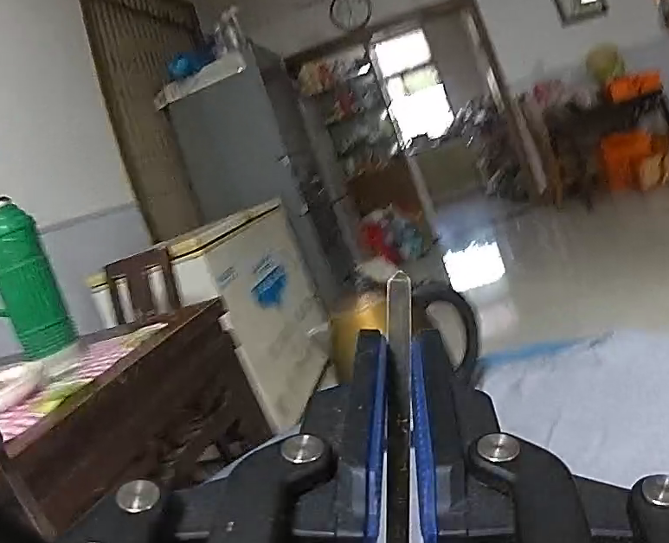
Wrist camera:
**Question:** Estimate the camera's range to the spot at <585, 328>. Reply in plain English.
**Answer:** In camera coordinates, the spot at <585, 328> has a depth of 205.4 centimeters.

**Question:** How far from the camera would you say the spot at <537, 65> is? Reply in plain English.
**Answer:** From the viewpoint of this photo, the spot at <537, 65> is 420.3 centimeters away.

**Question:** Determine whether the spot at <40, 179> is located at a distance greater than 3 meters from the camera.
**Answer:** nope

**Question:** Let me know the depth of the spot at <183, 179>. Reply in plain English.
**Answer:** The spot at <183, 179> appears at a camera distance of 314.9 centimeters.

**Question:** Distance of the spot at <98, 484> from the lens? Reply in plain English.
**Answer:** Looking through the camera, the spot at <98, 484> is about 61.9 centimeters away.

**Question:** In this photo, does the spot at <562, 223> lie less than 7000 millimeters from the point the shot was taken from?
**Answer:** yep

